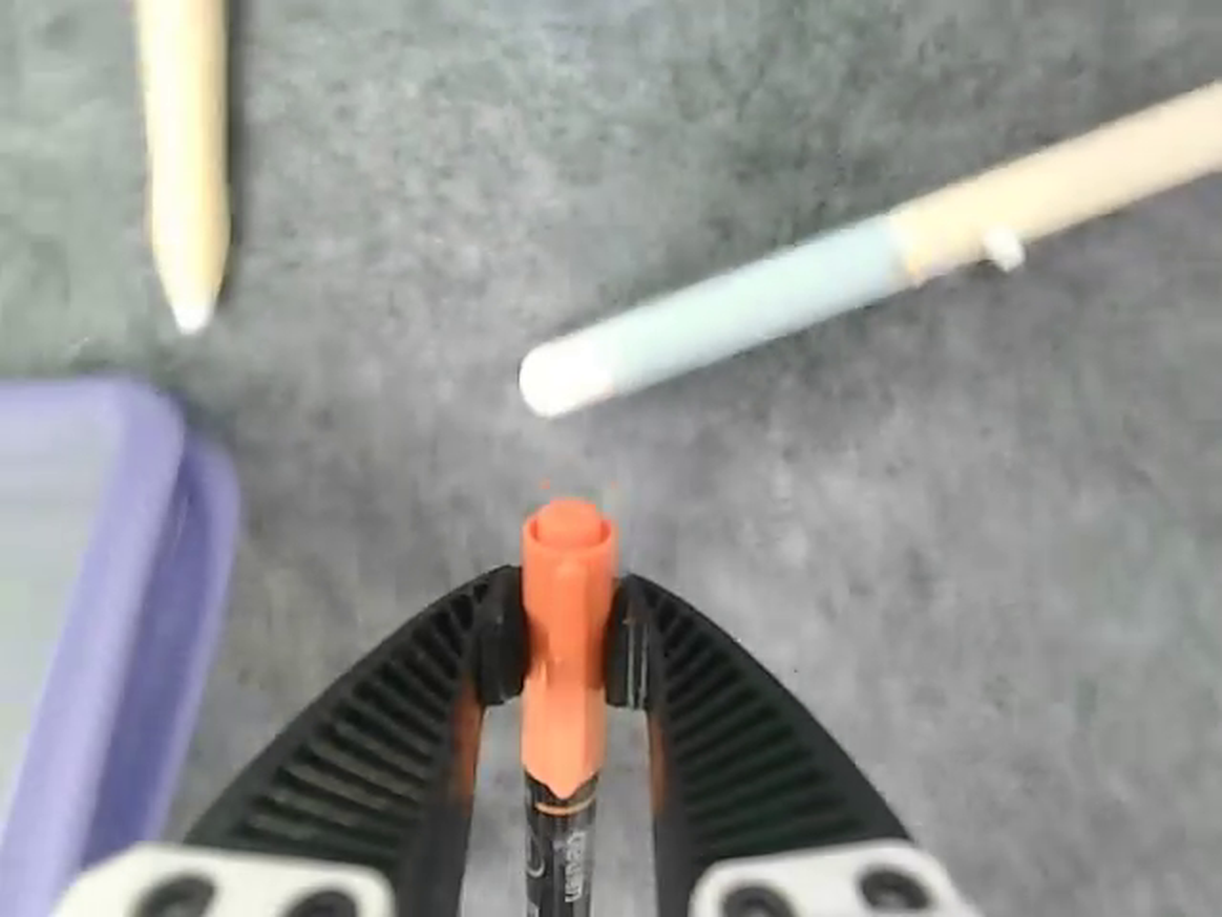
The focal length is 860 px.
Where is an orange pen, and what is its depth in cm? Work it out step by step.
Location: (566, 535)
Edge pixels: (523, 706), (603, 709)
Size in the image = sqrt((603 - 523)^2 + (709 - 706)^2) = 80 px
Real size ≈ 1.1 cm
Distance from the camera = focal length * real size / size in the image = 860 * 1.1 / 80 = 11.8 cm
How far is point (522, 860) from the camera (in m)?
0.198
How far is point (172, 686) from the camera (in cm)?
13.8
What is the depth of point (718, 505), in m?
0.164
